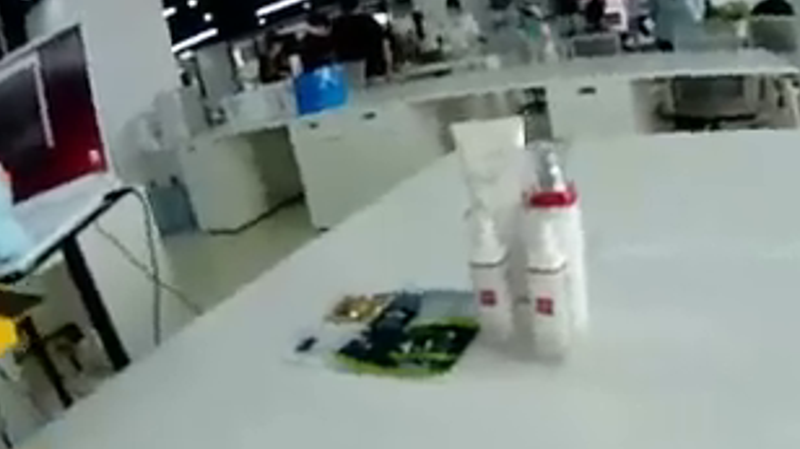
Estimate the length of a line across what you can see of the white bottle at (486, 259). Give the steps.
Real size ≈ 11.4 cm
Edge pixels: (479, 208), (500, 344)
Apparent size = √((500 - 479)² + (344 - 208)²) = 138 px
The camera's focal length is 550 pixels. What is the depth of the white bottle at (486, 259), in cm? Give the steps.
Depth = focal length × real size / apparent size = 550 × 11.4 / 138 = 45.4 cm
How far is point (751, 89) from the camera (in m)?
2.38
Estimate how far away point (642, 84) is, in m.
2.31
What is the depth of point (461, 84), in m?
3.01
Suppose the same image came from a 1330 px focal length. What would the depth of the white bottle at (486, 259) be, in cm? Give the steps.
Depth = focal length × real size / apparent size = 1330 × 11.4 / 138 = 109.9 cm
